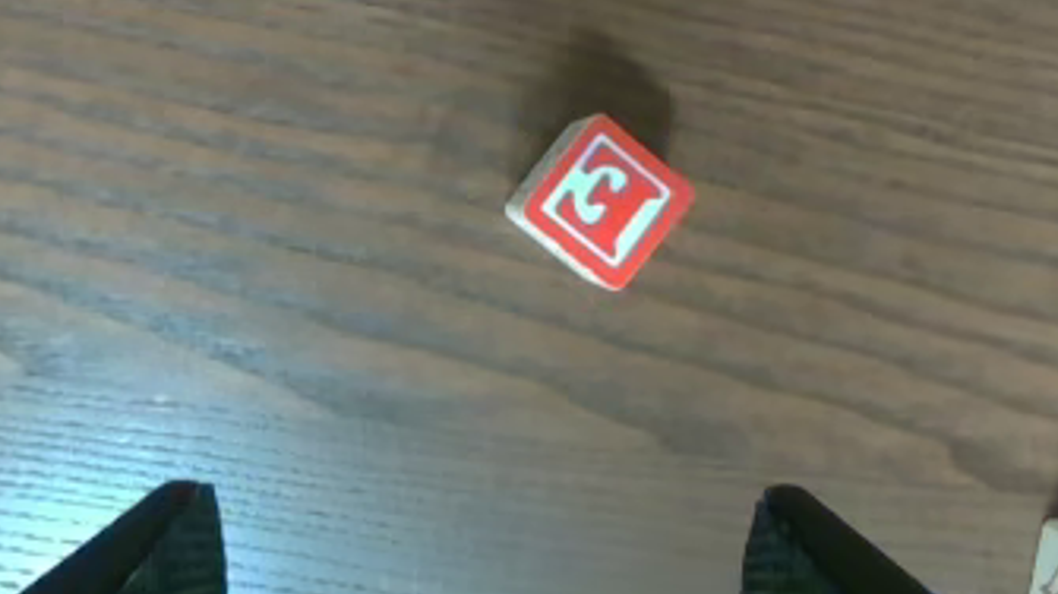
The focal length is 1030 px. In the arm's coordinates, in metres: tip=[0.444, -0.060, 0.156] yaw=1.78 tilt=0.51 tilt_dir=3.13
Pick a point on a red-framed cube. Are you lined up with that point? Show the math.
Red-framed cube: at (604, 200)
Spot straight below the gripper: (391, 338)
Gap right in the picture: about 0.046 m
Gap up in the picture: about 0.034 m
Picture right, in the arm's axes = (cos(yaw), sin(yaw)) = (cos(1.78), sin(1.78)) = (-0.208, 0.978)
Picture up, in the arm's axes = (-sin(yaw), cos(yaw)) = (-0.978, -0.208)
Move = gap right * picture right + gap up * picture up = 0.046 * (-0.208, 0.978) + 0.034 * (-0.978, -0.208) = (-0.043, 0.038) m
New position = tip + move = (0.444, -0.060) + (-0.043, 0.038) = (0.401, -0.022) m
Distance to move = sqrt((-0.043)^2 + 0.038^2) = 0.057 m
Lined up (within 0.02 m)? 0.057 >= 0.02, so no
